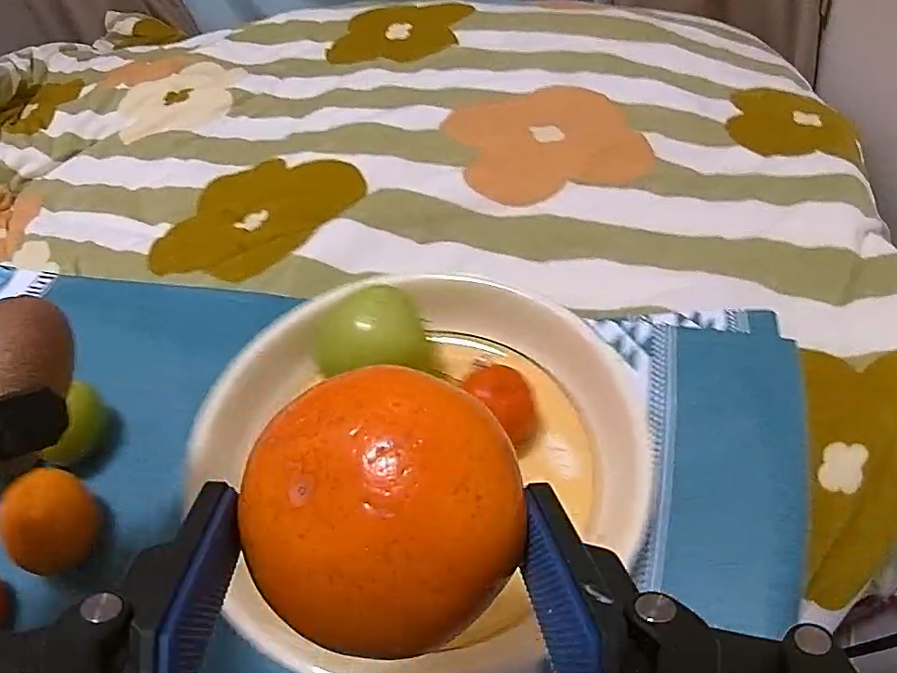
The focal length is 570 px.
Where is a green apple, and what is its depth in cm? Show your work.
Location: (370, 327)
Opposite edges: (316, 333), (423, 326)
Size in the image = √((423 − 316)² + (333 − 326)²) = 107 px
True size ≈ 5.1 cm
Distance from the camera = focal length × true size / size in the image = 570 × 5.1 / 107 = 27.2 cm
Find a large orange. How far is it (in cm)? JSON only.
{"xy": [380, 503], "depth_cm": 9.5}
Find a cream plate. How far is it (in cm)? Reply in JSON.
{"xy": [271, 368], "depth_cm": 28.4}
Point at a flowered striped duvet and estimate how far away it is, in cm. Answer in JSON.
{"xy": [602, 160], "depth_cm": 65.4}
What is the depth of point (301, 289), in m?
0.60
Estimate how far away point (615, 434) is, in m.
0.23
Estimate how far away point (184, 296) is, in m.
0.38
